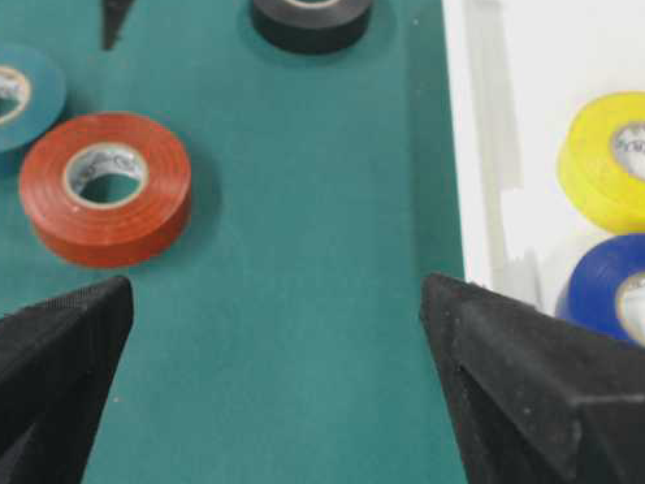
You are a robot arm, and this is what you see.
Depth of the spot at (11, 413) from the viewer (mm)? 103 mm
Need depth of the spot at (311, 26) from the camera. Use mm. 420 mm
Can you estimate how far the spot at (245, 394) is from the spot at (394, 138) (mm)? 150 mm
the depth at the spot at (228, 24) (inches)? 17.4 in
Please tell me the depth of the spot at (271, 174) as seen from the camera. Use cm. 39.0 cm
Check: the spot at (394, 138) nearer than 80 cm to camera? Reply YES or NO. YES
